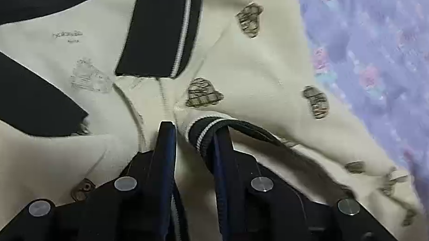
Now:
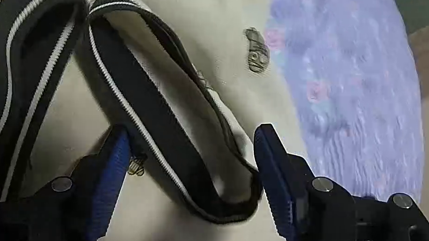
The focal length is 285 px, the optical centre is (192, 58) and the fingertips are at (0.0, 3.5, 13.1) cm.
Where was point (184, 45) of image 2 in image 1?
[266, 129]
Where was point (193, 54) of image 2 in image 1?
[274, 130]
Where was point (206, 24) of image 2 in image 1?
[273, 107]
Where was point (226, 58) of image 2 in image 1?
[297, 120]
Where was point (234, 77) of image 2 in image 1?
[308, 129]
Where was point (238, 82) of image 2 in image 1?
[313, 130]
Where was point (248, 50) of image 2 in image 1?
[310, 105]
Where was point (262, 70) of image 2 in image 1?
[327, 113]
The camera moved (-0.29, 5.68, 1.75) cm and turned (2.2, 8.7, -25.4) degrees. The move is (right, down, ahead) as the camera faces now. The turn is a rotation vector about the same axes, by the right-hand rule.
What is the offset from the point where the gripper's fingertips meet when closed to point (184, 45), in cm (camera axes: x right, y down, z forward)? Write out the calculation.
In image 1: (266, 129)
Lens distortion: small
With the camera's turn undone = (266, 129) rotated by (-2.2, -8.7, 25.4) degrees = (184, 154)
Disparity in y = 154 - 45 = 109 px
Pixels from centre = 154 - 58 = 96 px
Depth = (focal length * move down - pixels from centre * move ahead) / disparity = (285 * 5.68 - 96 * 1.75) / 109 = (1618.8 - 168) / 109 = 1450.8 / 109 = 13.3 cm
Right of the camera = (x - centre x) * depth / focal length = (184 - 192) * 13.3 / 285 = -0.4 cm
Down from the camera = (y - centre y) * depth / focal length = (45 - 58) * 13.3 / 285 = -0.6 cm
From the fingertips = (right, down, depth) - fingertips = (-0.4, -0.6, 13.3) - (0.0, 3.5, 13.1) = (-0.4, -4.1, 0.2) cm
Between the fingers? no
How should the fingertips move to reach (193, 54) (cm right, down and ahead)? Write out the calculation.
In image 1: (274, 130)
Lens distortion: small
With the camera's turn undone = (274, 130) rotated by (-2.2, -8.7, 25.4) degrees = (191, 158)
Disparity in y = 158 - 54 = 104 px
Pixels from centre = 158 - 58 = 100 px
Depth = (focal length * move down - pixels from centre * move ahead) / disparity = (285 * 5.68 - 100 * 1.75) / 104 = (1618.8 - 175) / 104 = 1443.8 / 104 = 13.9 cm
Right of the camera = (x - centre x) * depth / focal length = (193 - 192) * 13.9 / 285 = 0.0 cm
Down from the camera = (y - centre y) * depth / focal length = (54 - 58) * 13.9 / 285 = -0.2 cm
From the fingertips = (right, down, depth) - fingertips = (0.0, -0.2, 13.9) - (0.0, 3.5, 13.1) = (0.0, -3.7, 0.8) cm
Between the fingers? no
